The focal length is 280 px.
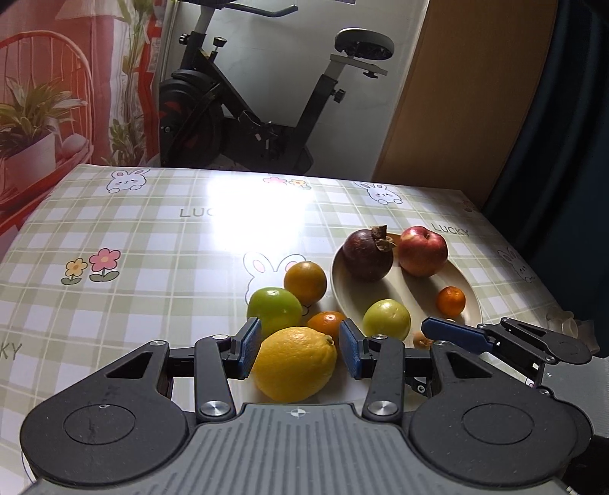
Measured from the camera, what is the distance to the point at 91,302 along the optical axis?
0.234 meters

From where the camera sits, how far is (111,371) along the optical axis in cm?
7.0

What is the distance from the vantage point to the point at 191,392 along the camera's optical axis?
0.201 meters

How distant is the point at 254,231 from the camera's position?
363 millimetres

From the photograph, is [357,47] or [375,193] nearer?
[375,193]

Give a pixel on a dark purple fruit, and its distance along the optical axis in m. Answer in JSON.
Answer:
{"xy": [367, 257], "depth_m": 0.295}

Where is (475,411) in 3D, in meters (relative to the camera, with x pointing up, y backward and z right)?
(-0.037, -0.052, 0.043)

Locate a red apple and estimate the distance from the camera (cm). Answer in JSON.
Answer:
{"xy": [423, 251], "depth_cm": 31.3}

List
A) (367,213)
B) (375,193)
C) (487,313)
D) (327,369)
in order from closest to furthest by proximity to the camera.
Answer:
1. (327,369)
2. (487,313)
3. (367,213)
4. (375,193)

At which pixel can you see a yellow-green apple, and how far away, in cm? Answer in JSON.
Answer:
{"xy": [386, 320], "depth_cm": 24.2}

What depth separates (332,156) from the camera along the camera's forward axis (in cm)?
140.4

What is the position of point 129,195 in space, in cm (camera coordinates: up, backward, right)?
(9.4, -37.3, -25.7)

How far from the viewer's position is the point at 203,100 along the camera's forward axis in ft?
3.150

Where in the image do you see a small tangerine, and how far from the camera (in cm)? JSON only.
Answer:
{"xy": [451, 301], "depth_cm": 29.4}

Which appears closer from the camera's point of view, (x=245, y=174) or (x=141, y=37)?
(x=245, y=174)

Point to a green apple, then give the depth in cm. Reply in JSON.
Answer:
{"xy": [274, 310], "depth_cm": 23.2}

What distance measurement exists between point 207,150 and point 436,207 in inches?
38.27

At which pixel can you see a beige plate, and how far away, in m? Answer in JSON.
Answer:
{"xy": [472, 301], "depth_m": 0.305}

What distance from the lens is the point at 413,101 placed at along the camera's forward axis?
549 mm

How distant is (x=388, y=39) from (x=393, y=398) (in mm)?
949

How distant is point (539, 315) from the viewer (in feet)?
1.120

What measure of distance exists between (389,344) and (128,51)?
0.984m

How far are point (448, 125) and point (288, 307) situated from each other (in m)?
0.598
